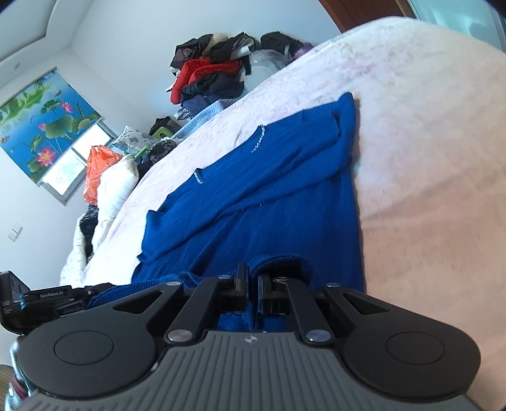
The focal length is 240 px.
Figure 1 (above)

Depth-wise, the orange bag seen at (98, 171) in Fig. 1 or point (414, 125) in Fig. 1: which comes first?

Going with point (414, 125) in Fig. 1.

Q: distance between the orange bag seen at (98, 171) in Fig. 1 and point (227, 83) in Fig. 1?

Best guess: 121.9 cm.

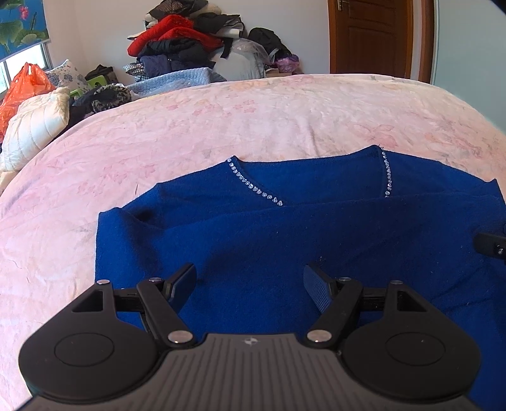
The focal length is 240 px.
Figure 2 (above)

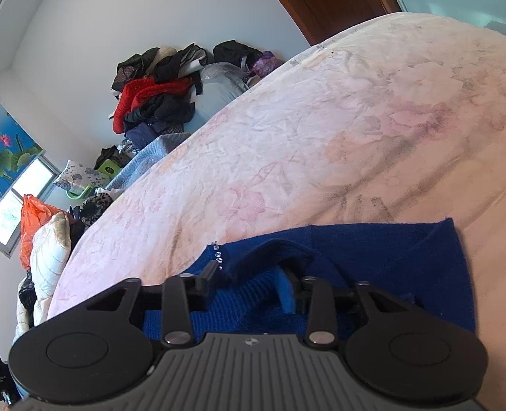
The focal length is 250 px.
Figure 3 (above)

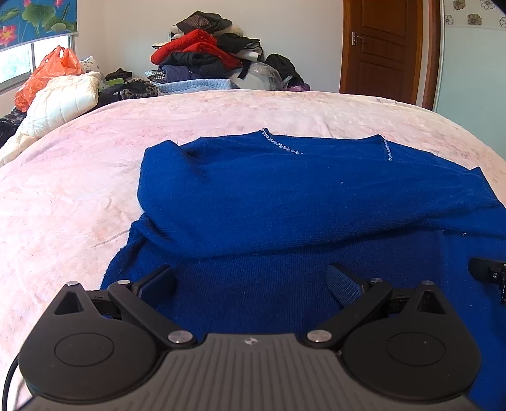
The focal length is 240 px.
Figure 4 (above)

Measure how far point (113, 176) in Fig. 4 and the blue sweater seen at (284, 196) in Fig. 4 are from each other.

approx 20.7 cm

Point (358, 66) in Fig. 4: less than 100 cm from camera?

nope

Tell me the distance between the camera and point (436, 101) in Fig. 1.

That's 18.2 cm.

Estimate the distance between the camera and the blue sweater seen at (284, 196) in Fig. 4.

It's roughly 19.4 cm from the lens.

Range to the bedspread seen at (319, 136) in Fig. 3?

24.6 cm or so.

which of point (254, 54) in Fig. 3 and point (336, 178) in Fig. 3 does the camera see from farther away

That's point (254, 54) in Fig. 3.

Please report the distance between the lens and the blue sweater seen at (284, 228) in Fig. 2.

Roughly 19.0 cm.

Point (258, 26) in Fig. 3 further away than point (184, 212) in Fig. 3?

yep

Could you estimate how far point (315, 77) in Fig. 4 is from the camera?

About 205.4 cm from the camera.

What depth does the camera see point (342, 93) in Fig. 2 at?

Depth: 43.8 cm.

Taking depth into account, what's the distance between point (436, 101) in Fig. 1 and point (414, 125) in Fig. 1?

~5.2 cm

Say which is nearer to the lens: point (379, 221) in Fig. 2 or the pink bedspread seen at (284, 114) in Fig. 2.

That would be point (379, 221) in Fig. 2.

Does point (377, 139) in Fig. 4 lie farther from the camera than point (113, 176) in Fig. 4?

yep

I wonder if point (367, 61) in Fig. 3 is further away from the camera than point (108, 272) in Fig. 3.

nope

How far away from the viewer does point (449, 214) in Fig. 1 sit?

About 12.4 cm from the camera.

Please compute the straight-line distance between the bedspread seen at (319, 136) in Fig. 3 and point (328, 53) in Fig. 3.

I'd say 24.9 cm.

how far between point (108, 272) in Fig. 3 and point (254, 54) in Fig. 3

Around 185.8 cm.

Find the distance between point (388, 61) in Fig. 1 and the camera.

29.2 cm.

